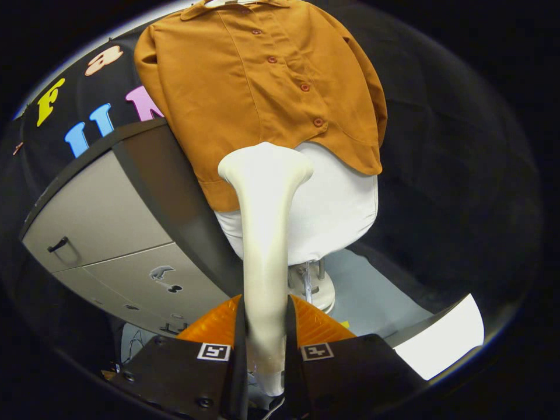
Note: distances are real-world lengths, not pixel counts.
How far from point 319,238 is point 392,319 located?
868 mm

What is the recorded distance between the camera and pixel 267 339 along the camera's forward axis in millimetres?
102

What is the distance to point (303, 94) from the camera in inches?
10.56

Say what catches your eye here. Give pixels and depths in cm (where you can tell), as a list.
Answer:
- garment steamer (263, 233): 13.1 cm
- white board (333, 210): 41.6 cm
- brown shirt (252, 87): 24.8 cm
- pale pedestal (319, 289)
- grey cabinet (101, 221)

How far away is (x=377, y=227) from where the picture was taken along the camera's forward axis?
37.36 inches

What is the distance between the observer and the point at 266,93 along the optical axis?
0.838 ft

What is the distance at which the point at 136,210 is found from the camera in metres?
0.187

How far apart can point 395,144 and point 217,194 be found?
2.377 feet

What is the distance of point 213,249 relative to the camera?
358 mm

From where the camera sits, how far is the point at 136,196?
0.576ft

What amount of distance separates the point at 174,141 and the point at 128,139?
0.145 metres

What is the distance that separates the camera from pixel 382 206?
863mm

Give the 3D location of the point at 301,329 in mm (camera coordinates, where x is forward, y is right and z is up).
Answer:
(85, 13, -75)

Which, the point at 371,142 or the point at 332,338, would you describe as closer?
the point at 332,338

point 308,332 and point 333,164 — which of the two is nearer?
point 308,332

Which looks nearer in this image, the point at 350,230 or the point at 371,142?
the point at 371,142

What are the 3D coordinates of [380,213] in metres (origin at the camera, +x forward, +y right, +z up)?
(0.891, 0.520, -0.014)

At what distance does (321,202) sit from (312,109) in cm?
21.3
